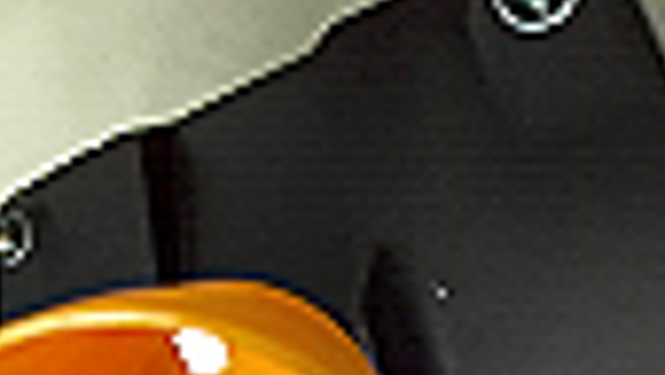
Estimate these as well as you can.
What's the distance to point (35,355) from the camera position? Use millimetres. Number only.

147

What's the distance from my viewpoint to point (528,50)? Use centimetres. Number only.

47.0

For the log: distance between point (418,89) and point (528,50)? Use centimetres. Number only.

7.8

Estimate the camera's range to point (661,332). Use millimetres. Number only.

404

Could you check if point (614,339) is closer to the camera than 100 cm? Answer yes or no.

Yes

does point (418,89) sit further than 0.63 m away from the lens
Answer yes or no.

No

